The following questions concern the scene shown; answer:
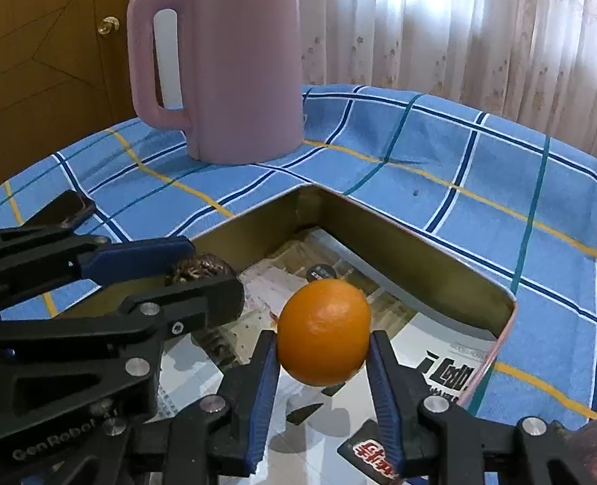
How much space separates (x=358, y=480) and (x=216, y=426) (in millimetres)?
83

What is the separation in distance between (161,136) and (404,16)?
95.7cm

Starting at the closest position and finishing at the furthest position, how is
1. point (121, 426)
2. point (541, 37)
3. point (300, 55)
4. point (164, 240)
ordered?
point (121, 426) → point (164, 240) → point (300, 55) → point (541, 37)

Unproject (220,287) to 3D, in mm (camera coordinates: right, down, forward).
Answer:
(-31, 18, 130)

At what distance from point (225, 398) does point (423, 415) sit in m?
0.051

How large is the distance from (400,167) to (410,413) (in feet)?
0.918

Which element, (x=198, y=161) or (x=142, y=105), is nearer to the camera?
(x=142, y=105)

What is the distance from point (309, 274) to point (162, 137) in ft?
0.962

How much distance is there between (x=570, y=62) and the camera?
1.070 meters

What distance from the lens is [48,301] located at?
0.191 metres

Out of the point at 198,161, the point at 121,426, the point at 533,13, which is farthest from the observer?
the point at 533,13

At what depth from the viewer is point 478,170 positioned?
0.929 ft

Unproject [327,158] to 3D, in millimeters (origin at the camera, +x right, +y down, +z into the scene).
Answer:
(30, -88, 341)

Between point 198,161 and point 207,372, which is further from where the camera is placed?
point 198,161

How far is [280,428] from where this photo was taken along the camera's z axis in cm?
13.7

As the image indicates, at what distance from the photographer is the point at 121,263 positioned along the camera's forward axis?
135mm

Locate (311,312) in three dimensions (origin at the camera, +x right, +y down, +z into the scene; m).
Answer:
(0.004, 0.023, 0.109)

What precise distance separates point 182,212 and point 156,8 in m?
0.201

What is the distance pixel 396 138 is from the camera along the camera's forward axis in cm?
33.1

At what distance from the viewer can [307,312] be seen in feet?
0.359

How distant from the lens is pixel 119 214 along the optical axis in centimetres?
27.4

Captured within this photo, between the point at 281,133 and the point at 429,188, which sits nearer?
the point at 429,188

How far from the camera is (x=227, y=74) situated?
0.956ft
